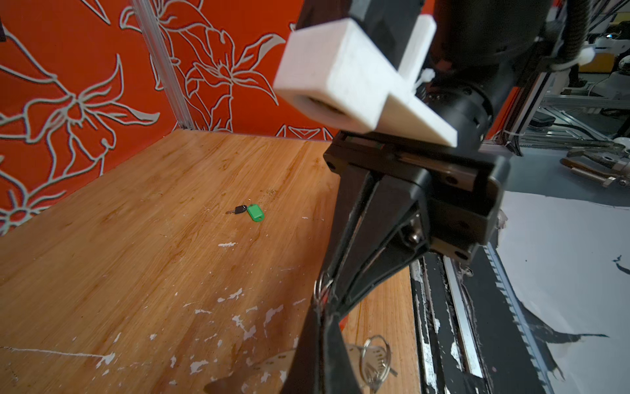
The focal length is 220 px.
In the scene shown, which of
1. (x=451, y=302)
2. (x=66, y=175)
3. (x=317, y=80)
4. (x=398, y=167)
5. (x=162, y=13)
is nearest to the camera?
(x=317, y=80)

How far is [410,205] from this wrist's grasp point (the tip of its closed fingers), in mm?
63

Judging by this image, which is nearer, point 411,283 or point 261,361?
point 261,361

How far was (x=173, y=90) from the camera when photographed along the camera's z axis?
0.748m

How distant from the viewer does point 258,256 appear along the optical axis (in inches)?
13.97

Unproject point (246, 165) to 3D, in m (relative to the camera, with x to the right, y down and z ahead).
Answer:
(-0.183, -0.059, 0.563)

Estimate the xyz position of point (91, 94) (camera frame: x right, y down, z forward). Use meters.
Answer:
(-0.558, -0.221, 0.540)

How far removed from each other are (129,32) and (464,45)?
84.6cm

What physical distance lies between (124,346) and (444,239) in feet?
1.197

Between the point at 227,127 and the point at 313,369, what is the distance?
2.815 ft

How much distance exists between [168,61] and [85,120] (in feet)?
0.978

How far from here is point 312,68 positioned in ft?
0.215

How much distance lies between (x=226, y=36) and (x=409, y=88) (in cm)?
74.6

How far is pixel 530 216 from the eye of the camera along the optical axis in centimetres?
40.3

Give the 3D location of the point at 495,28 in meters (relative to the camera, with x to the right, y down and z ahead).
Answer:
(0.092, -0.079, 0.114)

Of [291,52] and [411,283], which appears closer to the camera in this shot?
[291,52]

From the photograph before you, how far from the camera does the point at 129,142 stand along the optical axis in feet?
2.079

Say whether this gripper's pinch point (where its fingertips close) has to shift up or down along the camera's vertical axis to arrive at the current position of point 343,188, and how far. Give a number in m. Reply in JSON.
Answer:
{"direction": "up", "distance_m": 0.052}

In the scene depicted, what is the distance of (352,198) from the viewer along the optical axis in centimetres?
12.5

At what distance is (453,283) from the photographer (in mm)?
312

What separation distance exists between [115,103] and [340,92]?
791 millimetres

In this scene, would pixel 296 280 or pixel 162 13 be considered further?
pixel 162 13

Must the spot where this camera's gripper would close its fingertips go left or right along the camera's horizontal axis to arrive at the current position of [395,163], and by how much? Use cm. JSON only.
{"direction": "right", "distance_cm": 4.1}

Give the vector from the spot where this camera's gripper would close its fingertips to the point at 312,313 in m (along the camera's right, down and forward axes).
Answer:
(-0.003, -0.006, -0.009)

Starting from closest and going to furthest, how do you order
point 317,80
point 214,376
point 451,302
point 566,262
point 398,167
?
point 317,80 → point 398,167 → point 214,376 → point 451,302 → point 566,262

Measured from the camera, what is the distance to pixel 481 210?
107mm

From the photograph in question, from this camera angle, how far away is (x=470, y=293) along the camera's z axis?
301 millimetres
